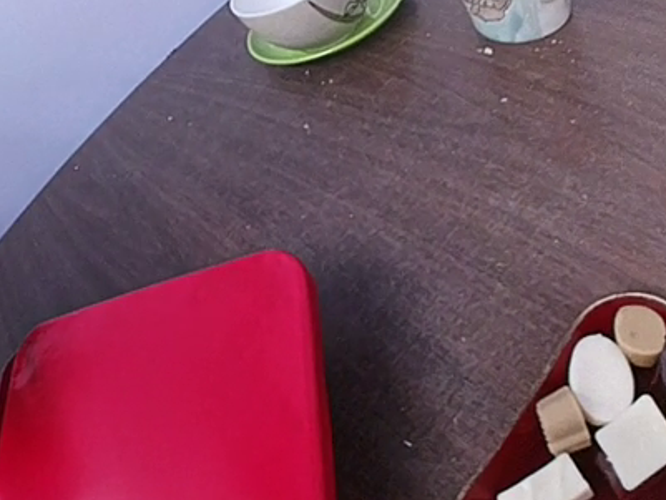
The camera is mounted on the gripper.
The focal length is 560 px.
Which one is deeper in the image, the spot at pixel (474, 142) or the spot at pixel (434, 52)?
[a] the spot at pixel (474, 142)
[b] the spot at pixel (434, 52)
[b]
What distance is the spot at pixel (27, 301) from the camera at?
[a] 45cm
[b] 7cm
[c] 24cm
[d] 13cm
[a]
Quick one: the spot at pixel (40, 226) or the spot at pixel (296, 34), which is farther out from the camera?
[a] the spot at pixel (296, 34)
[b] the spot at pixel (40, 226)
[b]
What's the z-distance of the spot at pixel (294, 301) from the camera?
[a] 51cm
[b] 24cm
[b]
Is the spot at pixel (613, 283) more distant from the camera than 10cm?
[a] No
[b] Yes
[b]
